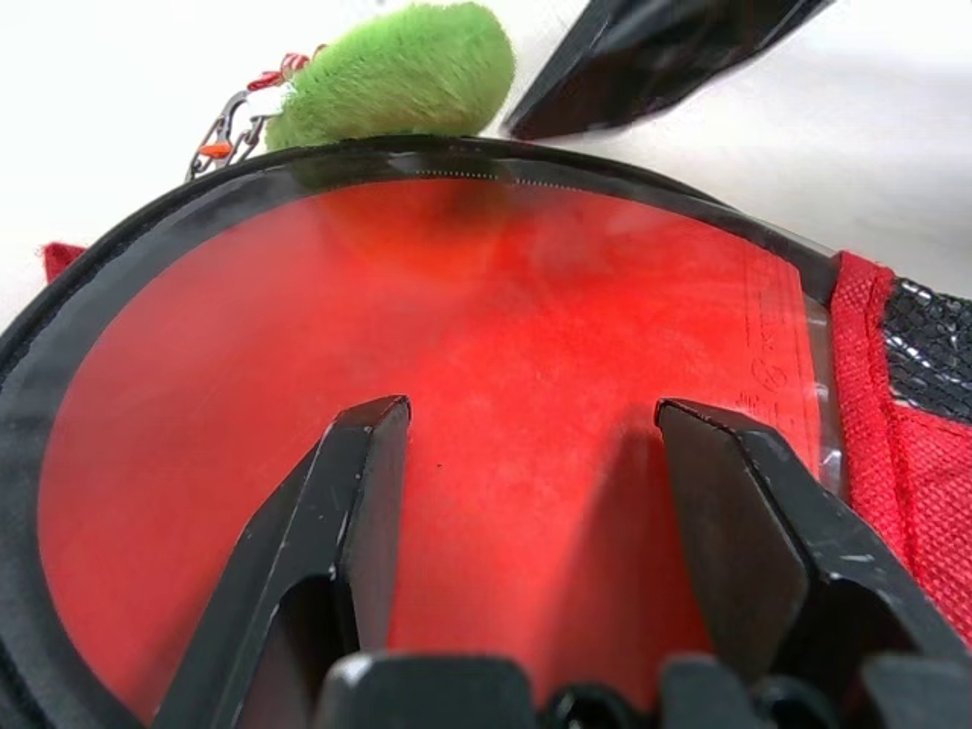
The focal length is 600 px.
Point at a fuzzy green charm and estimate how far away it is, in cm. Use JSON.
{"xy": [427, 69], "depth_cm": 14.7}
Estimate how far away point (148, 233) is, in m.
0.136
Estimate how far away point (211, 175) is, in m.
0.151
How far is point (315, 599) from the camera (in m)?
0.061
